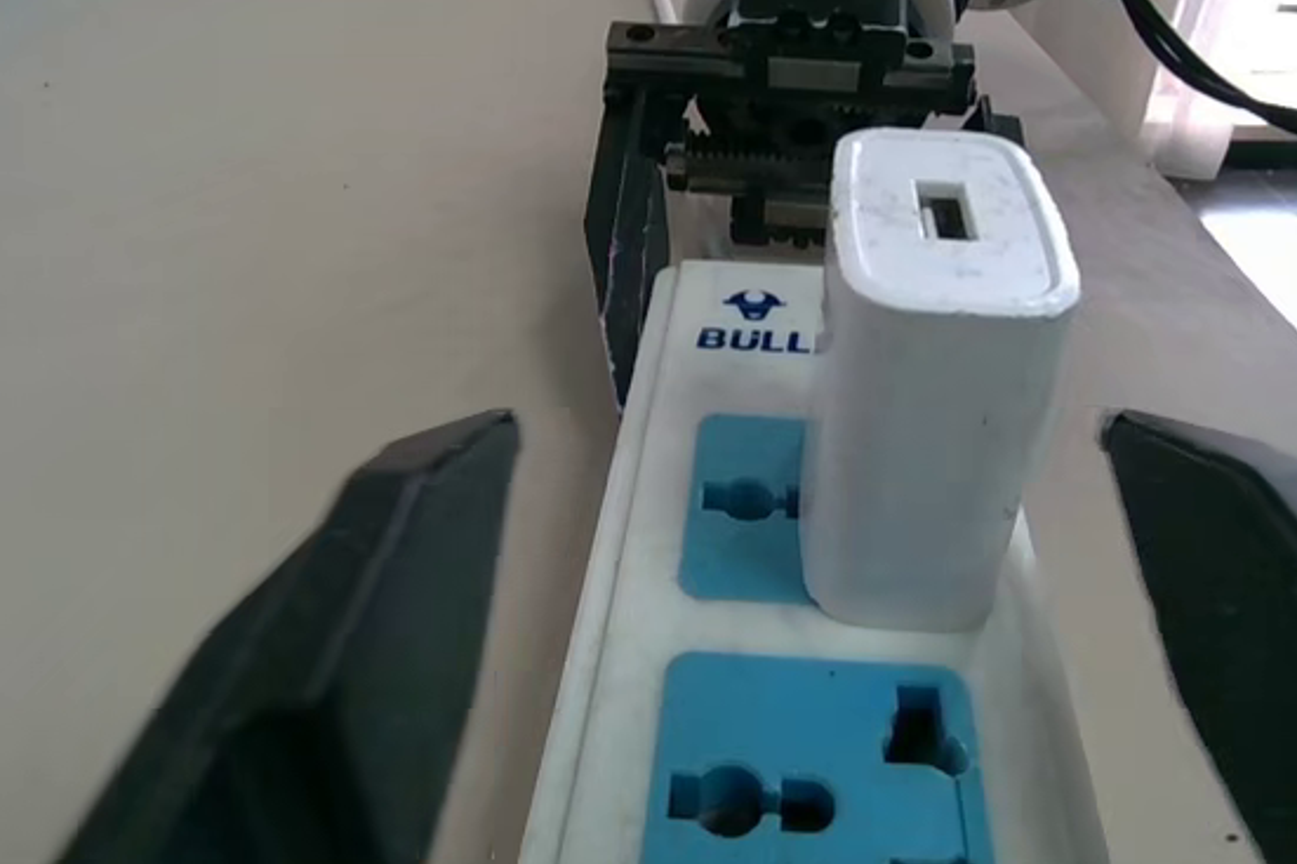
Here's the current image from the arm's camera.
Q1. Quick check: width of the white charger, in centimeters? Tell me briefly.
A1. Around 2.6 cm across.

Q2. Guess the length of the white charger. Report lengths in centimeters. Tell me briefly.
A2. Approximately 6.6 cm.

